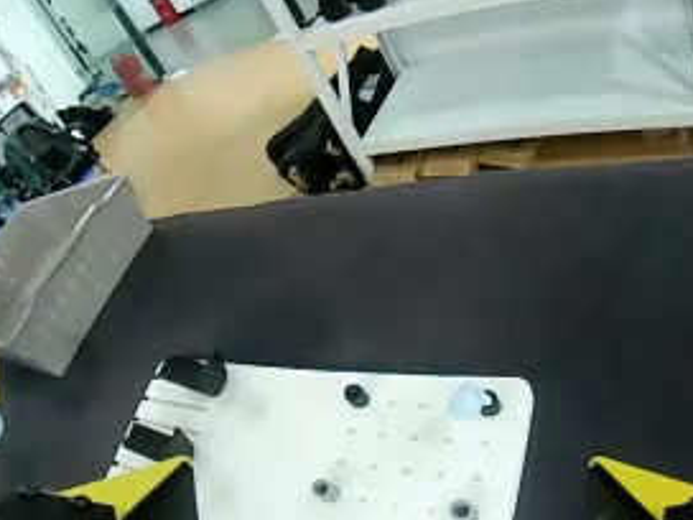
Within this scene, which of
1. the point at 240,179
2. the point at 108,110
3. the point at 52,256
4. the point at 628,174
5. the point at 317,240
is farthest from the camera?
the point at 108,110

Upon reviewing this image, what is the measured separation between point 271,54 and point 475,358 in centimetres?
337.3

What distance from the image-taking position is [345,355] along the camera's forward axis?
35.1 cm

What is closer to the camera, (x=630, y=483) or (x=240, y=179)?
(x=630, y=483)

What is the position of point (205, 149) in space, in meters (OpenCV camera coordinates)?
(-0.738, -0.573, 2.697)

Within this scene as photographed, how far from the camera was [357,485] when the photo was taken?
27.6 cm

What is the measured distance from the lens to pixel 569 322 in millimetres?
290

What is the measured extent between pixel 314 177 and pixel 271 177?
1.185 ft

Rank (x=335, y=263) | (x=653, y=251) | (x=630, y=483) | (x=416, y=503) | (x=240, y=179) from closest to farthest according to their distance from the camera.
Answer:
(x=630, y=483) → (x=416, y=503) → (x=653, y=251) → (x=335, y=263) → (x=240, y=179)

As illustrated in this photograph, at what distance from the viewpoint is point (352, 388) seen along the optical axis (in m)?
0.308

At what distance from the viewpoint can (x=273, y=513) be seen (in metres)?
0.287

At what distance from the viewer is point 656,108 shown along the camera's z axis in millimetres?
1221

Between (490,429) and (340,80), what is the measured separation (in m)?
1.593

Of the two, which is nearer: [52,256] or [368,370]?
[368,370]

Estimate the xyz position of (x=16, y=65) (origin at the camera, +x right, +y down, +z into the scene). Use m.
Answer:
(-2.688, -1.567, 3.547)

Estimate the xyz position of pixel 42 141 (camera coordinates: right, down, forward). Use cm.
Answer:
(-159.5, -62.0, 244.1)

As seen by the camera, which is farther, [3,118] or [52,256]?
[3,118]

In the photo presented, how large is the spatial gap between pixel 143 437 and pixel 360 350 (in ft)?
0.539

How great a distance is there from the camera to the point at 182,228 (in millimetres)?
587

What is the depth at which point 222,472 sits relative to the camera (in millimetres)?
323

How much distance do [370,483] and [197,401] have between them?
0.530 feet

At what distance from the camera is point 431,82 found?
1.795 m

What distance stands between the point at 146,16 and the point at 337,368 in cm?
425.4
